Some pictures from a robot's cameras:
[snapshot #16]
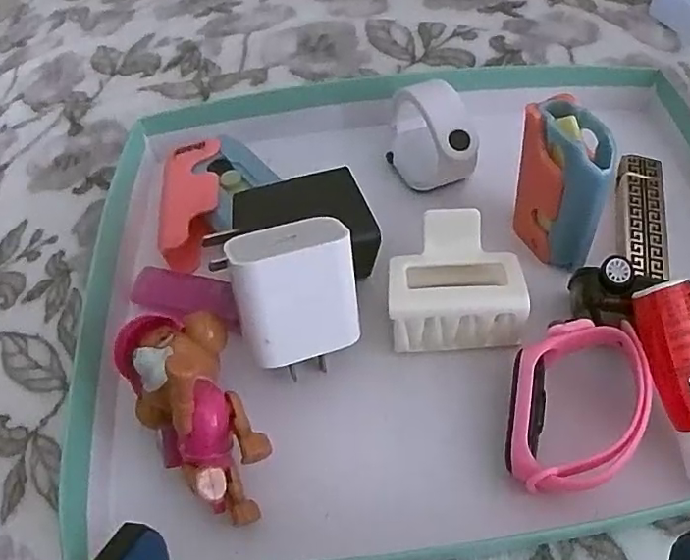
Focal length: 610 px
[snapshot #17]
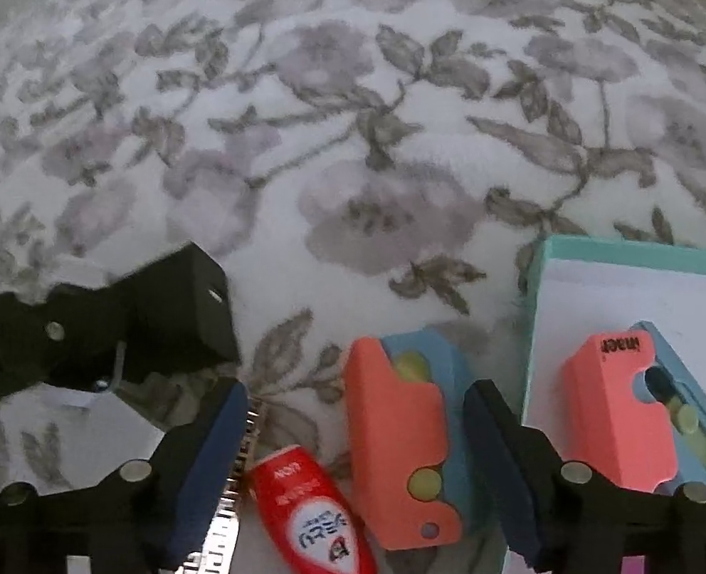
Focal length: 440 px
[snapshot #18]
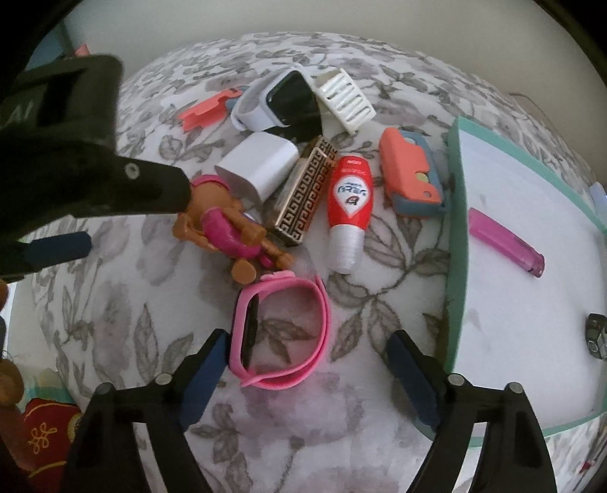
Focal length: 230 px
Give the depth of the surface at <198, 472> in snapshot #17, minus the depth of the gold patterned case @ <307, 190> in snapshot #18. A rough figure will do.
-0.06m
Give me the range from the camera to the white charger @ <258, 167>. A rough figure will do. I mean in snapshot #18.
0.13m
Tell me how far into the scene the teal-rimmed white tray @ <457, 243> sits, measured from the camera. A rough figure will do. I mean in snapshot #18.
0.12m
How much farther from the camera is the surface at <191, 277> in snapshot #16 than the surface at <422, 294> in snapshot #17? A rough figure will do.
0.10m
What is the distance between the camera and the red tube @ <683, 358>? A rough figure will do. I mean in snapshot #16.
0.18m
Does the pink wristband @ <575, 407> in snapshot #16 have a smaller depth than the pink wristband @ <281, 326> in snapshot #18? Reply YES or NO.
NO
